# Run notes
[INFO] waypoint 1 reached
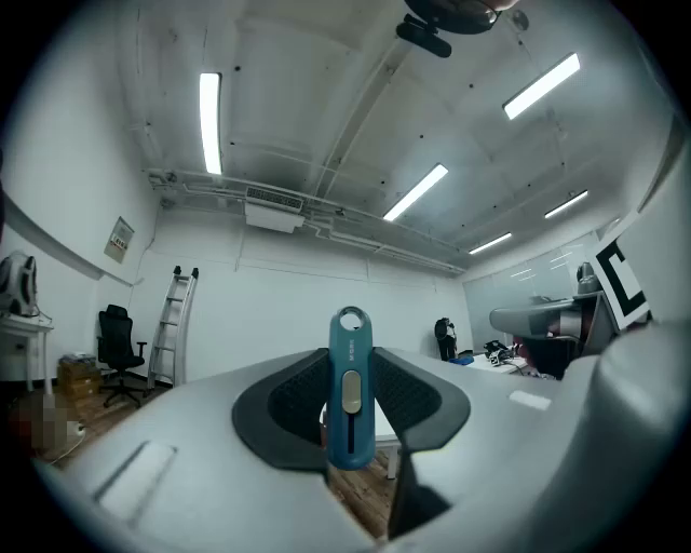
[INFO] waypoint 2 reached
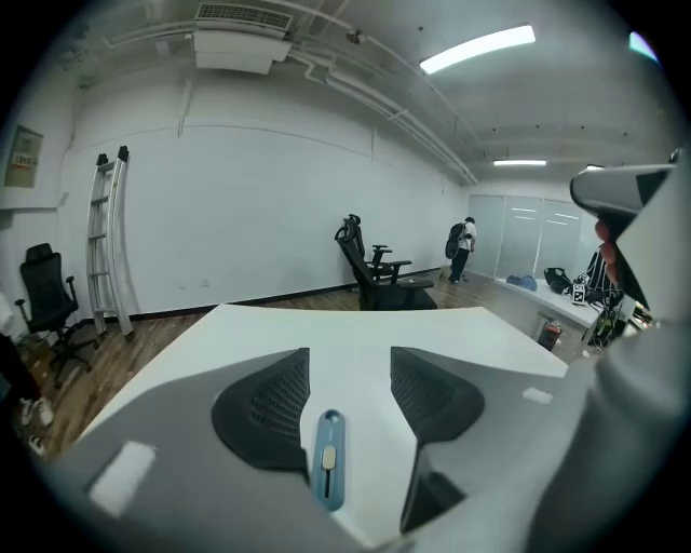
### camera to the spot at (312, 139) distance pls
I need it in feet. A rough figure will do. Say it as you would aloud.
twenty-two feet

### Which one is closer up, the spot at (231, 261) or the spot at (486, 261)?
the spot at (231, 261)

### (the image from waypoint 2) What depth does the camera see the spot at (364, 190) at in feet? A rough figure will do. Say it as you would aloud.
thirty feet

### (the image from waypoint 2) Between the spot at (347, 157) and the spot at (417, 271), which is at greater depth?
the spot at (417, 271)

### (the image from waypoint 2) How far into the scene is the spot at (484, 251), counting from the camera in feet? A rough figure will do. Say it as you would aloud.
forty-seven feet

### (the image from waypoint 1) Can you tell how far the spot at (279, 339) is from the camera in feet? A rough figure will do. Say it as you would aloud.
thirty-one feet

